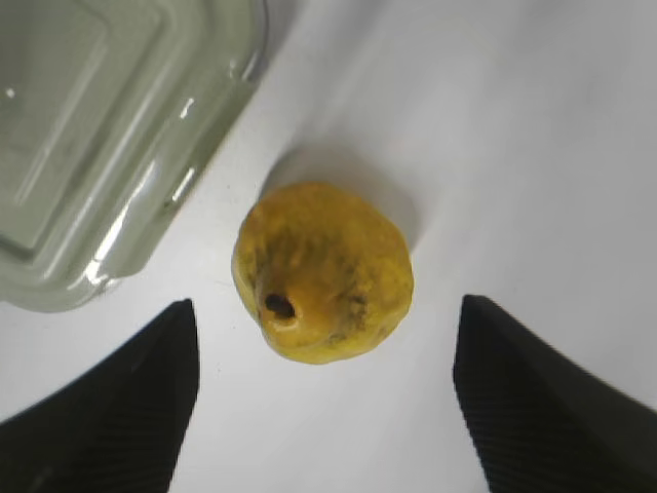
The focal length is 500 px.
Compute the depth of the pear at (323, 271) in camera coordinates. 175 millimetres
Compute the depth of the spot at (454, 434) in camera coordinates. 278 millimetres
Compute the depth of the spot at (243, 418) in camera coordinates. 275 millimetres
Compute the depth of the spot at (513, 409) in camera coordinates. 90 millimetres
